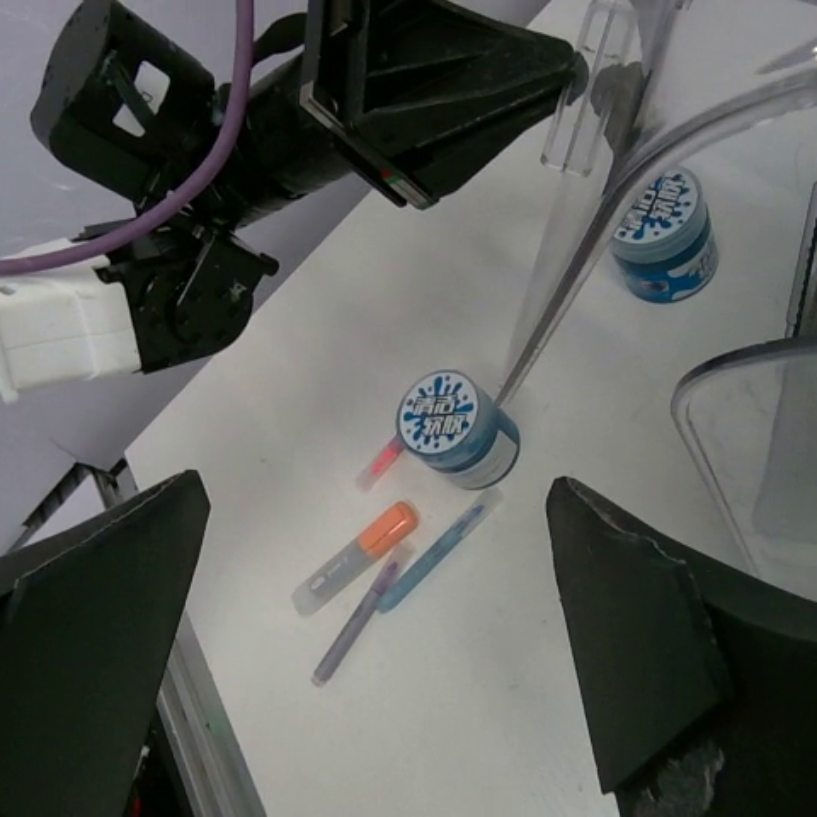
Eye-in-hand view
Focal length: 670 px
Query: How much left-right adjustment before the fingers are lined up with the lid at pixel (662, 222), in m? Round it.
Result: About 0.17 meters right, I think.
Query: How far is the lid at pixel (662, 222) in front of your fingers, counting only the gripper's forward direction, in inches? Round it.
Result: About 11 inches, forward only.
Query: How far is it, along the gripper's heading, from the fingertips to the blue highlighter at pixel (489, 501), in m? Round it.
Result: Around 0.17 meters to go.
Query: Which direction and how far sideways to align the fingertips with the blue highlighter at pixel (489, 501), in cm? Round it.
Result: It's 7 centimeters right.
